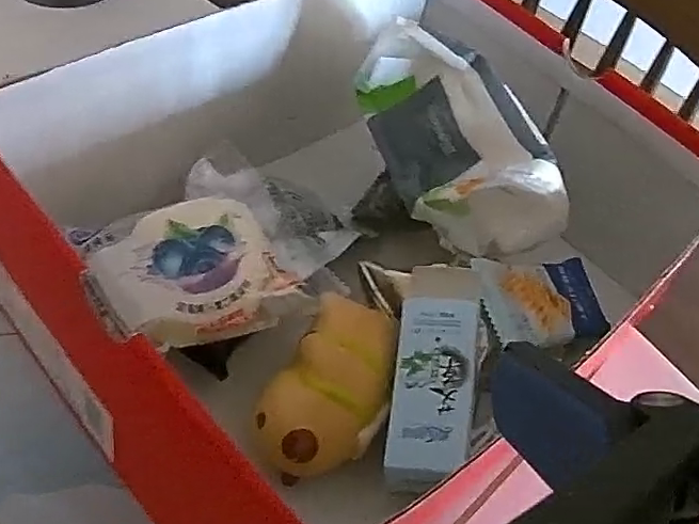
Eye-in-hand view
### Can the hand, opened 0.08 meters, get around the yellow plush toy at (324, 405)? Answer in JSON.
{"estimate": true}

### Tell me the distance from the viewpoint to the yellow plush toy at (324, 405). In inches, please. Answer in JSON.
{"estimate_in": 11}

